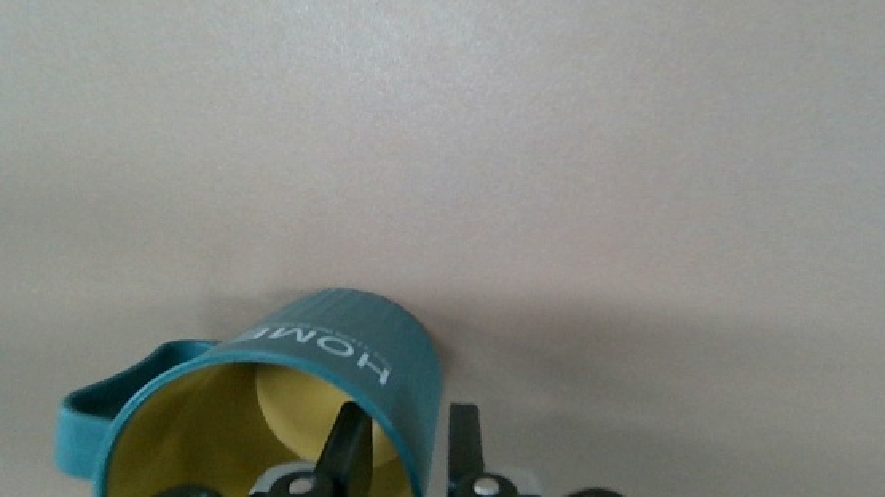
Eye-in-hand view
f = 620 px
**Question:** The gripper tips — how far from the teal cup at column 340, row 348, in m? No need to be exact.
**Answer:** Around 0.03 metres to the teal cup at column 340, row 348.

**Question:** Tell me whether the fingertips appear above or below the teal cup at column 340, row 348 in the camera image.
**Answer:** In the camera image, the fingertips are below the teal cup at column 340, row 348.

